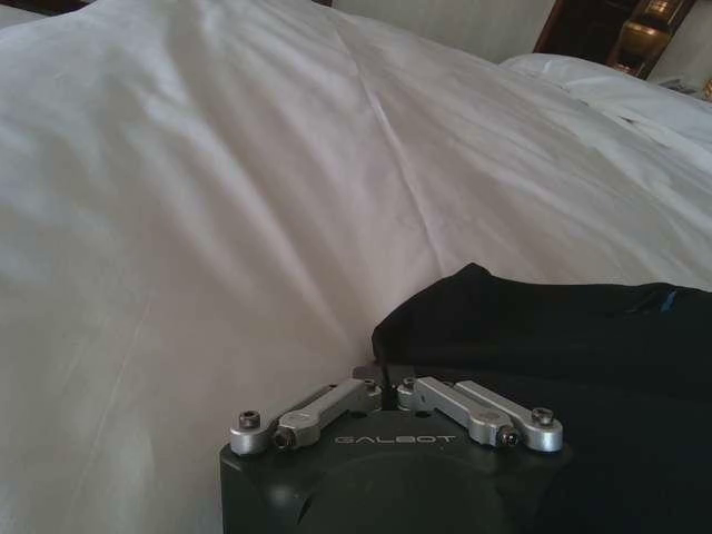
What is the distance between the surface at (334, 342) and the black fabric near (534, 335), measured point to point? -> 4.7 in.
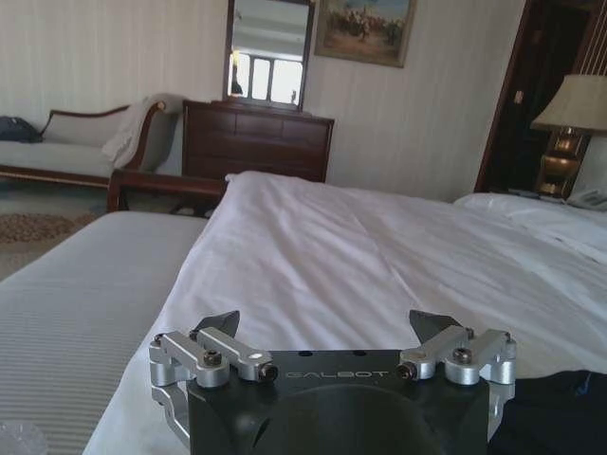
What is the distance between the surface at (480, 267) and the surface at (395, 272), measured point to point? -> 9.5 in.
